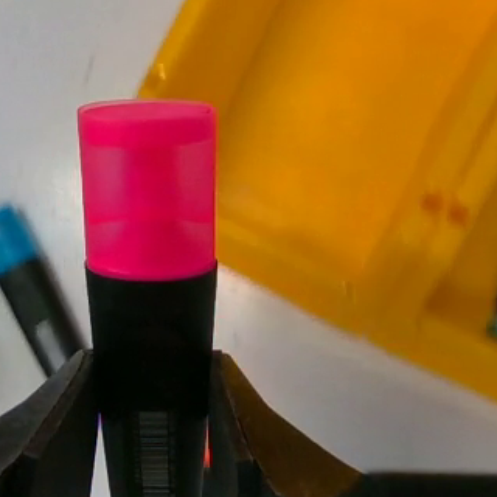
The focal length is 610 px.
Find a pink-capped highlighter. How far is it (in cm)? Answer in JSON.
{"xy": [148, 152], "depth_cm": 10.9}
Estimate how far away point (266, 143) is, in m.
0.298
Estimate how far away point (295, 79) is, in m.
0.295
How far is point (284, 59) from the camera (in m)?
0.297
